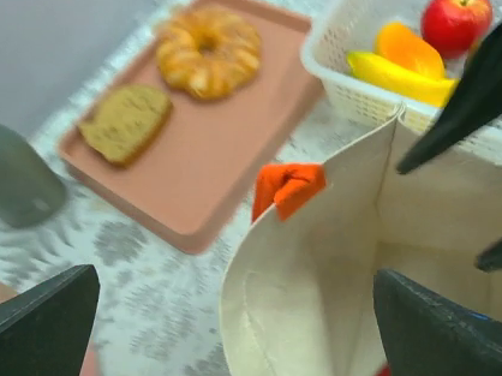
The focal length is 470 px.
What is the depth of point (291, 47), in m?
0.624
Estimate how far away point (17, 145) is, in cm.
48.6
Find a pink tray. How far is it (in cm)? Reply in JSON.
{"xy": [184, 188], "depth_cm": 54.8}
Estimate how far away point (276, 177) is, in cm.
28.6
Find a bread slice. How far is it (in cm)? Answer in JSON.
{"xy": [131, 114], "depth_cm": 57.3}
